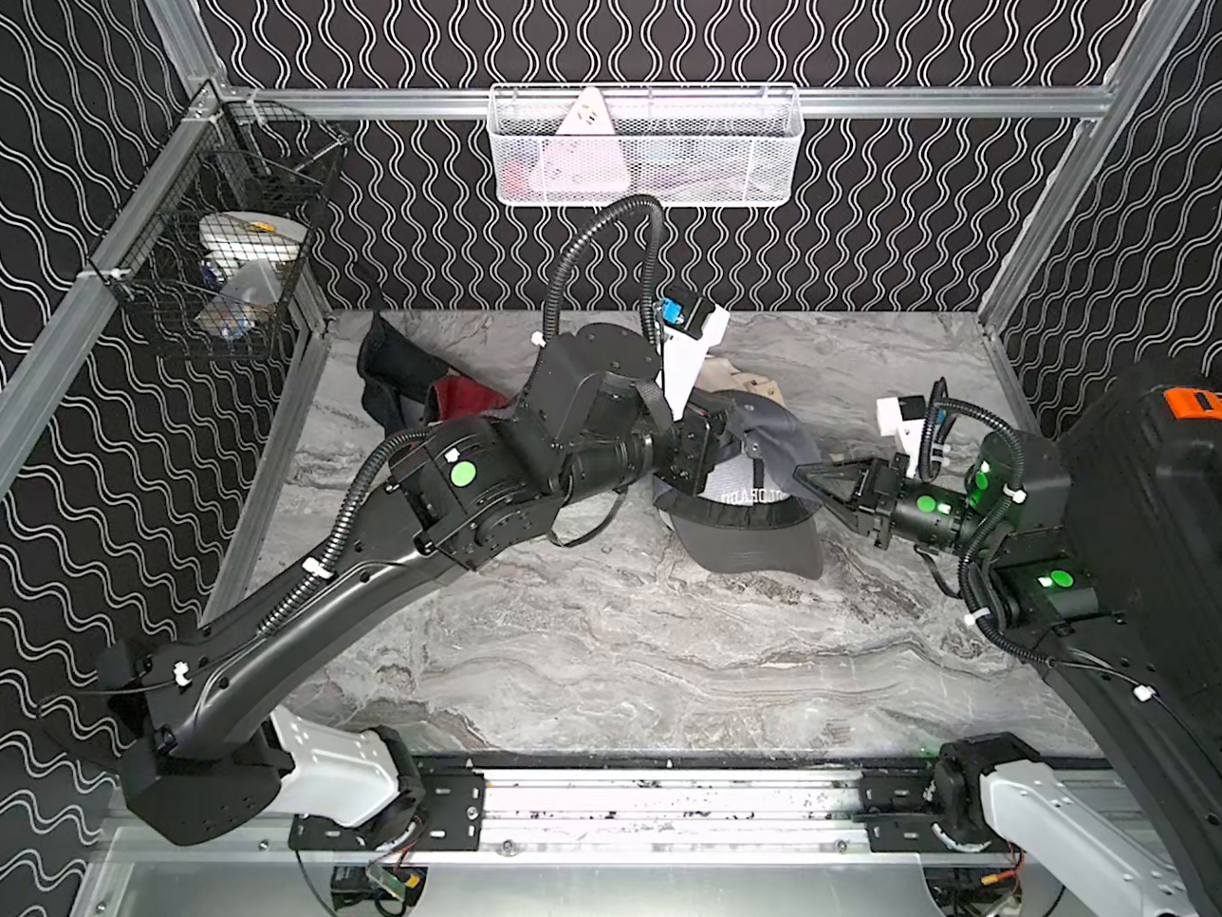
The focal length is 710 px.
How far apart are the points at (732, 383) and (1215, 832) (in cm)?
68.6
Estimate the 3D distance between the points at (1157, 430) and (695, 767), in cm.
62.6
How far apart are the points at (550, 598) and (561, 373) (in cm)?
57.7
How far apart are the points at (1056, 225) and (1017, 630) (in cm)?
77.8
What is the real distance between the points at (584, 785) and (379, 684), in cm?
27.0
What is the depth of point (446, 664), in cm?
86.4
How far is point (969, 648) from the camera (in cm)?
87.6
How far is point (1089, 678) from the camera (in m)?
0.502
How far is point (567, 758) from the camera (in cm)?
81.1
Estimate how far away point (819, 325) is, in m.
1.222
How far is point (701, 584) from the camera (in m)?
0.926
